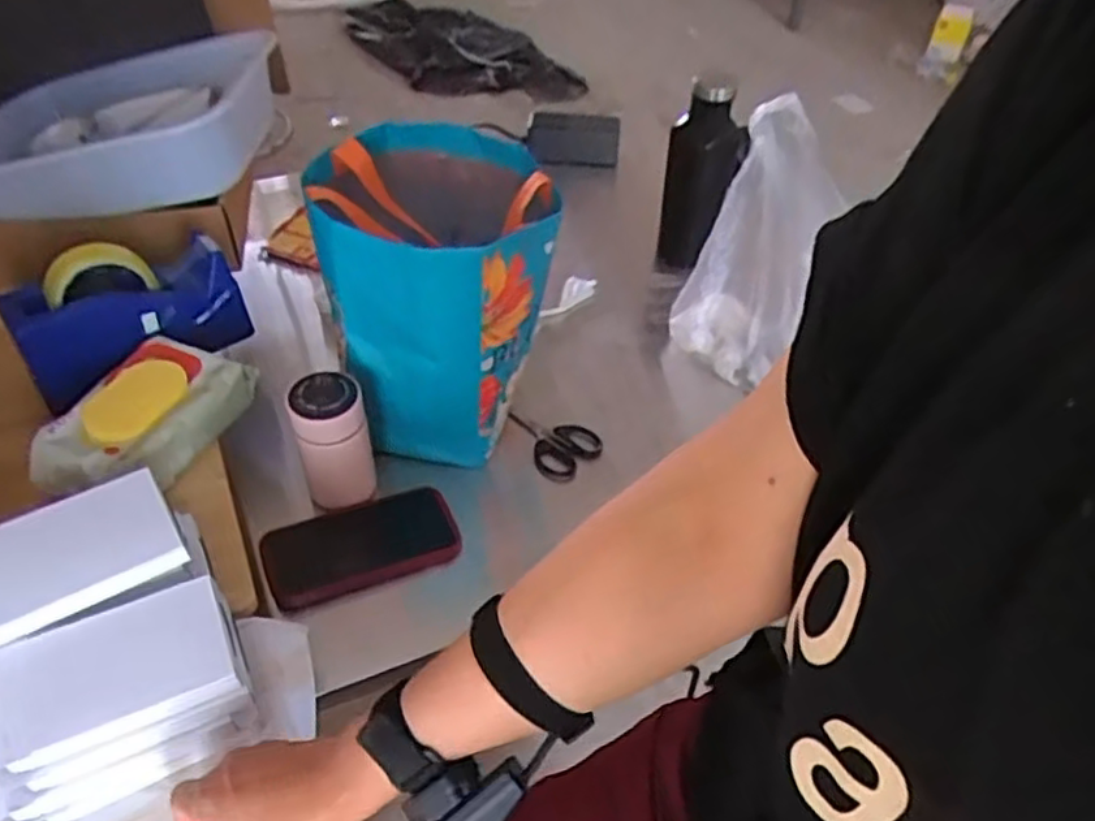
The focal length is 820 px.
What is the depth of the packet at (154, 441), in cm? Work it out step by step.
Endpoints: (51, 496), (223, 356)
Real size ≈ 19.7 cm
Size in pixels = √((223 − 51)² + (496 − 356)²) = 222 px
Depth = focal length × real size / size in pixels = 820 × 19.7 / 222 = 72.8 cm
